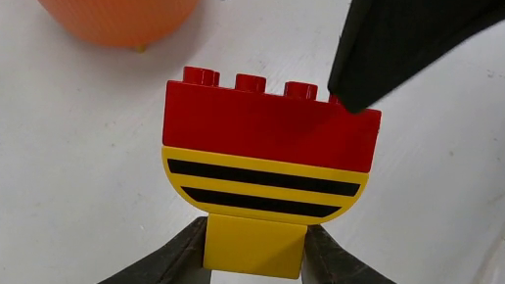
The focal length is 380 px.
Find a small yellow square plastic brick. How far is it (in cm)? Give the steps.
Pixel: (242, 245)
Edge pixels: (251, 274), (257, 219)
Size in the image = sqrt((257 - 251)**2 + (274 - 219)**2) = 55 px
Real size ~ 1.9 cm
Depth = focal length * real size / size in the image = 380 * 1.9 / 55 = 13.1 cm
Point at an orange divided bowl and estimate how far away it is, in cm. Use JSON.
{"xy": [135, 8], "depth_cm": 28.7}
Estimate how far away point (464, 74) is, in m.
0.353
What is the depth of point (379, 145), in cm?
33.3
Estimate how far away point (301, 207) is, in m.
0.121
